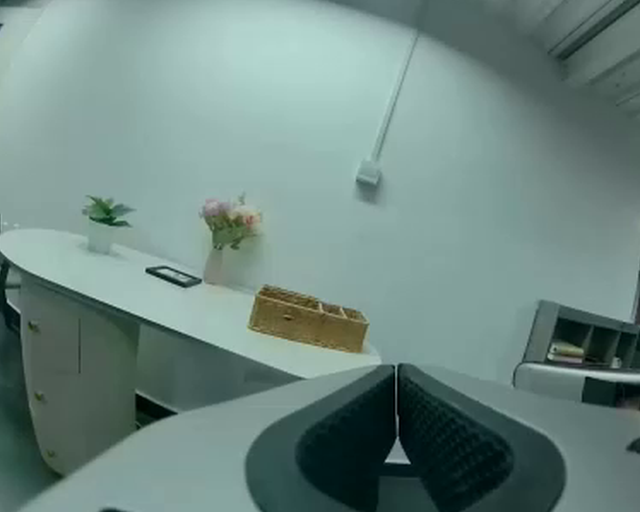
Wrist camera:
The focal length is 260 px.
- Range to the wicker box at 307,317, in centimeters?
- about 70.1 centimeters
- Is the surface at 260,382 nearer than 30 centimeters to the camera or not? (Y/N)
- N
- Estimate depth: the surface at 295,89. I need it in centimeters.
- about 110.0 centimeters
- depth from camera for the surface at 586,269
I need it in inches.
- about 39.5 inches
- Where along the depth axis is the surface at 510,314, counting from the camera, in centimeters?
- about 104.2 centimeters
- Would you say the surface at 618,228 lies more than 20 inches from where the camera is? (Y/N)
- Y
